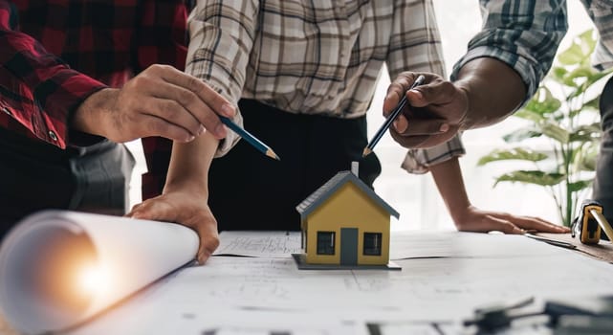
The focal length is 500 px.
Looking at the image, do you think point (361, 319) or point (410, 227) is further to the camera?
point (410, 227)

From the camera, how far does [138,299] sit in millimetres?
451

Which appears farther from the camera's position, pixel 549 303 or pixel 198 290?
pixel 198 290

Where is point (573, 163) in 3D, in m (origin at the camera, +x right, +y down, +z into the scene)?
(1.26, -0.02, 2.34)

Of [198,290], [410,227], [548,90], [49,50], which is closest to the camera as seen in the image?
[198,290]

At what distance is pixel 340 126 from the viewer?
1116mm

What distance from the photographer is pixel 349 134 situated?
113cm

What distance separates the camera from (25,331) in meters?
0.35

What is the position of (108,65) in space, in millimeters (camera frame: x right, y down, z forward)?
(-426, -219, 1070)

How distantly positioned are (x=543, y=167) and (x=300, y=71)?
1.85 metres

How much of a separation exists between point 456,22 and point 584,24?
74cm

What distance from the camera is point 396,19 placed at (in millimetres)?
1116

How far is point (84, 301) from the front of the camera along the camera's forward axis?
365mm

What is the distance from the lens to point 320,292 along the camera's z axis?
0.49 m

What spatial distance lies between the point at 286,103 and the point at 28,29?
53cm

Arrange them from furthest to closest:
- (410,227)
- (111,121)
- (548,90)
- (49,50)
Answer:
(410,227) > (548,90) > (49,50) > (111,121)

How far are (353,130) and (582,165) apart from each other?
162 centimetres

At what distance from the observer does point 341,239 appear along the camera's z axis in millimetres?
637

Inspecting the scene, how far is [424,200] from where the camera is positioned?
273 centimetres

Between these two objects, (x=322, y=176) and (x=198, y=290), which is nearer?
(x=198, y=290)

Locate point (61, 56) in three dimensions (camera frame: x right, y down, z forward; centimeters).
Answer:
(-50, -23, 102)

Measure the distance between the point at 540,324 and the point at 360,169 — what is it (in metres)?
0.76

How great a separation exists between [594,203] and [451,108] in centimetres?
29
